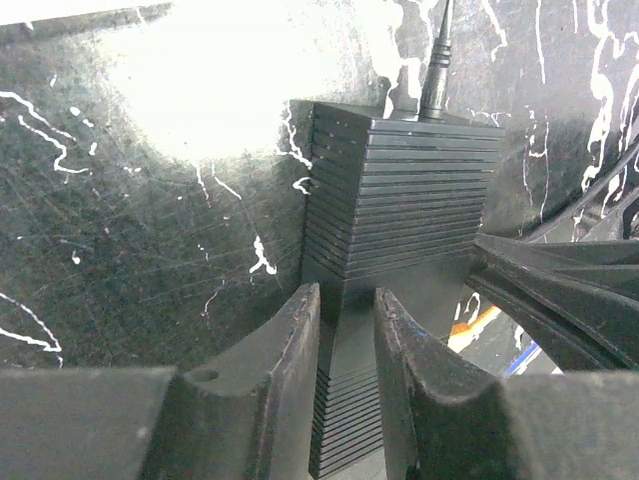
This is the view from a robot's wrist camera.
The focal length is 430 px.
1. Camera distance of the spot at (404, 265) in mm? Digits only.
148
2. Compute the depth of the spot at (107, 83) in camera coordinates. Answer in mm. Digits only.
106
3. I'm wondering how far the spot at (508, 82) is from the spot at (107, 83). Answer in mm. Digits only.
160
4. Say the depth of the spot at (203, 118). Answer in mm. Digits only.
121
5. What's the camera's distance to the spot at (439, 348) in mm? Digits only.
89
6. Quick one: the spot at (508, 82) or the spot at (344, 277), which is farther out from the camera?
spot at (508, 82)
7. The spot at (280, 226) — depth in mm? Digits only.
147
